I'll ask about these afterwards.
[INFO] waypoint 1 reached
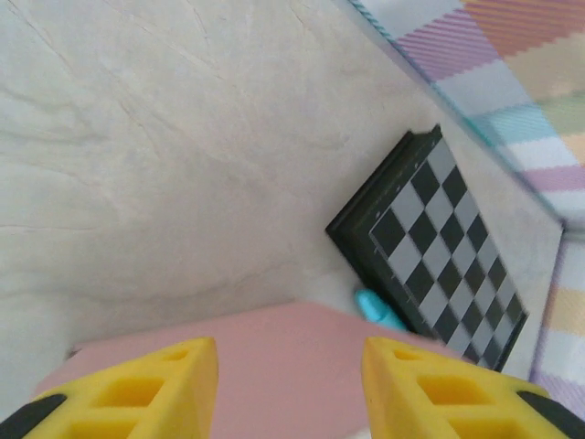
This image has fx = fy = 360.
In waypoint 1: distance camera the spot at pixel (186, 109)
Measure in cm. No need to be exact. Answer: 30 cm.
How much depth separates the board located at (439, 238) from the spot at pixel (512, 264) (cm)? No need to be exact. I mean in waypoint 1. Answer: 18 cm.
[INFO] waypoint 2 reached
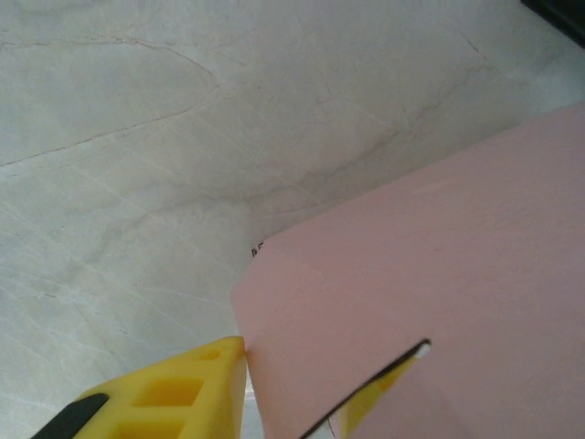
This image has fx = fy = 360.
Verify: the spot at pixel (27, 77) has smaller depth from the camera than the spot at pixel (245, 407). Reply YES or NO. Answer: YES.
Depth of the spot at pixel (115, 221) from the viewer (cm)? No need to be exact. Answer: 18 cm.
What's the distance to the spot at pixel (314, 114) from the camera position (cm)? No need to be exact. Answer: 20 cm.
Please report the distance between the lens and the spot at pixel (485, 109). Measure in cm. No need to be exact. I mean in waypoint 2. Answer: 23 cm.
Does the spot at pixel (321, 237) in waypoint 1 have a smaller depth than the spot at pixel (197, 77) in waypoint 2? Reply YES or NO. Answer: NO.
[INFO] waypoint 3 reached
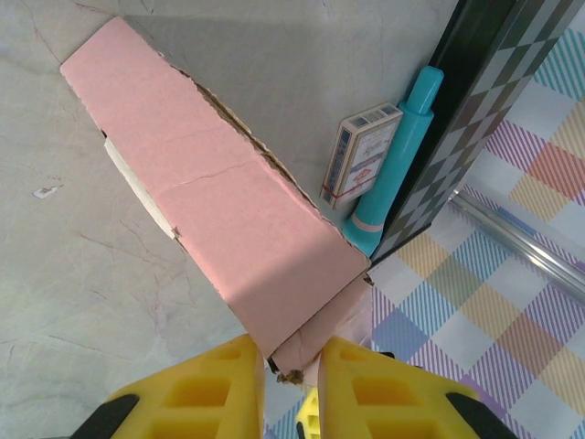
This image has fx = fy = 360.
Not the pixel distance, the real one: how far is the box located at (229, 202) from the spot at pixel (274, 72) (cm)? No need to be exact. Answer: 14 cm.
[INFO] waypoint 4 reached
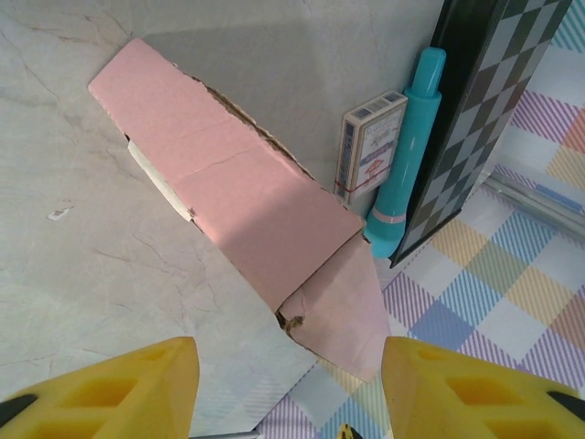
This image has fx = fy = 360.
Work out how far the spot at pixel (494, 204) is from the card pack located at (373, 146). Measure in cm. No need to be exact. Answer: 63 cm.
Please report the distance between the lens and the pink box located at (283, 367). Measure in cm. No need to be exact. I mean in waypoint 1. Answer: 22 cm.
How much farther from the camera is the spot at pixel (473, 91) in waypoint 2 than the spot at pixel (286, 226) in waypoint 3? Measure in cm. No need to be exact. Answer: 14 cm.
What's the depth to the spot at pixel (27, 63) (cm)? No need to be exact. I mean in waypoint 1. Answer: 24 cm.
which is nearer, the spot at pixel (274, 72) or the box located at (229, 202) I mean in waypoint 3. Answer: The box located at (229, 202).
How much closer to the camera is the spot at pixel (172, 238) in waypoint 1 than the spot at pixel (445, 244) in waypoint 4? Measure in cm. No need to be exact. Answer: 49 cm.
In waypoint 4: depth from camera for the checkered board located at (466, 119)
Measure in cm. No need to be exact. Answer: 35 cm.
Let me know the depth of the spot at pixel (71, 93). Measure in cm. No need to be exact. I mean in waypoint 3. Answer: 14 cm.
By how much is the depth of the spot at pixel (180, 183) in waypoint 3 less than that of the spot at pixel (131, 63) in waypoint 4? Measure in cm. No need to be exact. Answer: 5 cm.
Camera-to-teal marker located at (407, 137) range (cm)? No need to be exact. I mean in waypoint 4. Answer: 32 cm.
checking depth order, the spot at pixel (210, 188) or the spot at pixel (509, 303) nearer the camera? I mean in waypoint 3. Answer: The spot at pixel (210, 188).
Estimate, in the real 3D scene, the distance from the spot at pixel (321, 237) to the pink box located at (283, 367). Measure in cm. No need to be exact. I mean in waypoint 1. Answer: 18 cm.
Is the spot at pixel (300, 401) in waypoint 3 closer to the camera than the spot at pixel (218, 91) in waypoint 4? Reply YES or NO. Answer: NO.
